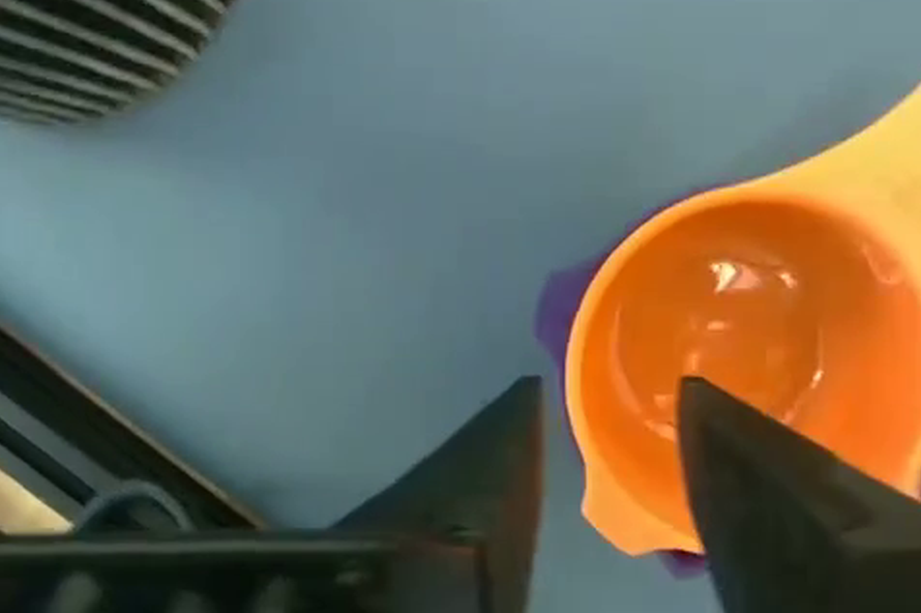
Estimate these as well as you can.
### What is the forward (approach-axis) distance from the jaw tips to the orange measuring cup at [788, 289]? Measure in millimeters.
45 mm

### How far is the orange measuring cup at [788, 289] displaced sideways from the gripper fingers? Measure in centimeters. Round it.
5 cm right

